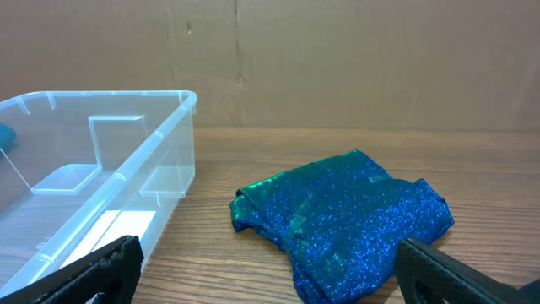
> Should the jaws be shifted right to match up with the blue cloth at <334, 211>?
yes
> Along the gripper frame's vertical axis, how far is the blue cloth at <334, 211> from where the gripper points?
5.0 in down
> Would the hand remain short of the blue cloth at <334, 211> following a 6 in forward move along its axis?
yes
